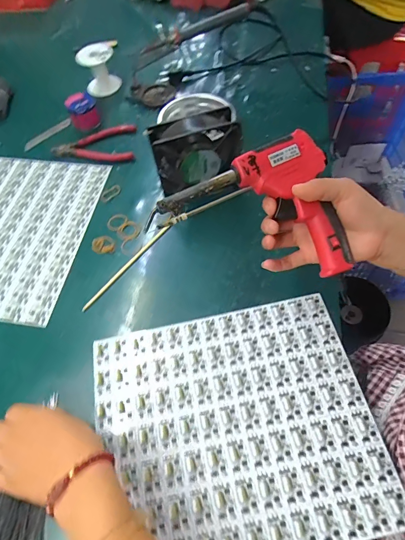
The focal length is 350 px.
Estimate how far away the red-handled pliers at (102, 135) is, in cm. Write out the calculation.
Edge pixels: (51, 151), (136, 128)
Physical size parallel to the image plane ≈ 15.6 cm
Size in pixels = √((136 − 51)² + (151 − 128)²) = 88 px
Distance = focal length × physical size / size in pixels = 350 × 15.6 / 88 = 62.0 cm
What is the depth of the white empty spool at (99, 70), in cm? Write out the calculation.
Edge pixels: (91, 43), (105, 97)
Physical size parallel to the image plane ≈ 10.9 cm
Size in pixels = √((105 − 91)² + (97 − 43)²) = 56 px
Distance = focal length × physical size / size in pixels = 350 × 10.9 / 56 = 68.1 cm
